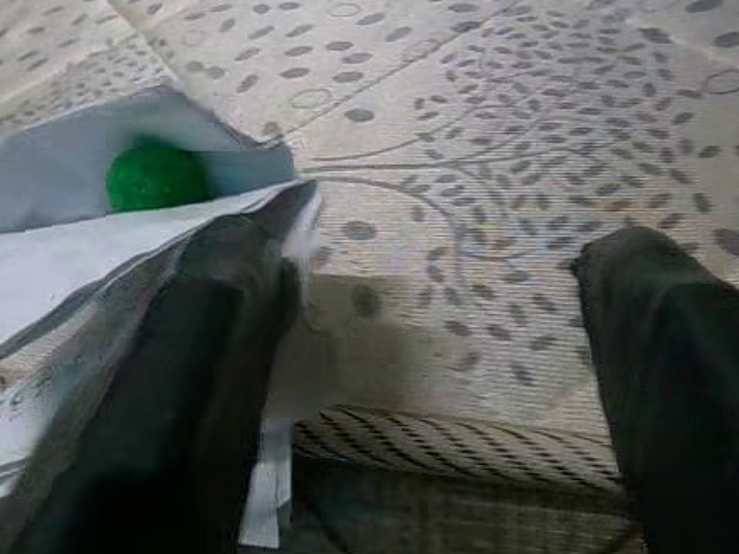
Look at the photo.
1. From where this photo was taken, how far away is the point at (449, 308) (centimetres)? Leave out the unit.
13.6
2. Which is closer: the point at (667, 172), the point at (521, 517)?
point at (521, 517)
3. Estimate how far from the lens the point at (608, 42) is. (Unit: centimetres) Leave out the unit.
17.8
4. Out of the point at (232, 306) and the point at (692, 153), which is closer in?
point at (232, 306)
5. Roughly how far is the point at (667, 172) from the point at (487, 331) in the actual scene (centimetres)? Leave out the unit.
5.5
